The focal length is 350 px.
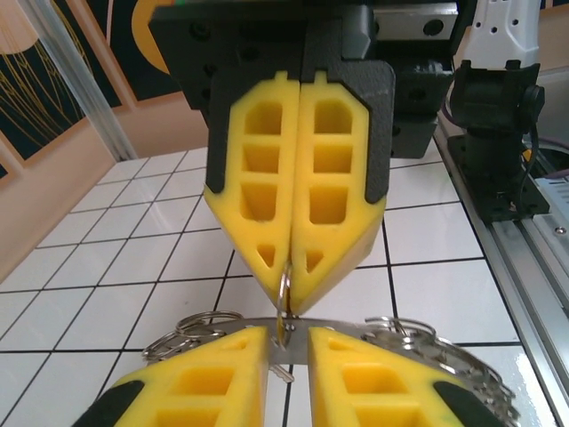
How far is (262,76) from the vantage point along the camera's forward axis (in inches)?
4.03

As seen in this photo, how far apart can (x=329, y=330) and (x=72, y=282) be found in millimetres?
541

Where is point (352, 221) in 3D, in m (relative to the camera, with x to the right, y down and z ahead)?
(0.019, 0.001, 0.095)

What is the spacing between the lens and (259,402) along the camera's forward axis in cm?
7.5

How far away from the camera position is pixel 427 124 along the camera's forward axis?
0.455 feet

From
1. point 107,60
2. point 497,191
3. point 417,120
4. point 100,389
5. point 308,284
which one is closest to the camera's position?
point 308,284

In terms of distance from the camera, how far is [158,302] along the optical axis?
0.44m

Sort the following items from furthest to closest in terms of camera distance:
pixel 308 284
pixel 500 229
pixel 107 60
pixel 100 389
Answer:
pixel 107 60, pixel 500 229, pixel 100 389, pixel 308 284

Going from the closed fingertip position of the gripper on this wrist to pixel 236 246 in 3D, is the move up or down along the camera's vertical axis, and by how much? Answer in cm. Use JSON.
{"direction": "up", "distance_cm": 2.5}

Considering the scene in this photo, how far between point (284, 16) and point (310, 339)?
92 mm

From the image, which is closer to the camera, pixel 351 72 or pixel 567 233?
pixel 351 72

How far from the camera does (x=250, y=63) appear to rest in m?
0.10

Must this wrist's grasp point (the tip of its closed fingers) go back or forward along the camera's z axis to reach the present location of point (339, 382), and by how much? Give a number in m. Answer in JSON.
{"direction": "back", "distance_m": 0.029}

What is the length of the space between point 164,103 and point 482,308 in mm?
765

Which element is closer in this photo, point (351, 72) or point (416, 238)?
point (351, 72)

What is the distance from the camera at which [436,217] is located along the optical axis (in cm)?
43.6

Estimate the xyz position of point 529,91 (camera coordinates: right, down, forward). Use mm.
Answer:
(262, -132, 370)

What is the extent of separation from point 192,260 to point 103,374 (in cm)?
17.1

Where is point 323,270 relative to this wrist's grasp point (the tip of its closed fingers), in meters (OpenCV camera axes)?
(0.009, -0.019, 0.001)

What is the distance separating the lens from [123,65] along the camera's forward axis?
781 mm

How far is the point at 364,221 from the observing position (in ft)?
0.31

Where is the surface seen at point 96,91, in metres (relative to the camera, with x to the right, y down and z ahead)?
(-0.434, -0.290, 0.813)

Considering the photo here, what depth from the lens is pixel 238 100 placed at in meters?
0.10

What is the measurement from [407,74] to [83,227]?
26.05 inches

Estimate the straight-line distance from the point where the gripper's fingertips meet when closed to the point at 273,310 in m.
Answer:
0.30

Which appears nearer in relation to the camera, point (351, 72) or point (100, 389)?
point (351, 72)

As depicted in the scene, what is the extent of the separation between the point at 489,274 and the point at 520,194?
4.94 inches
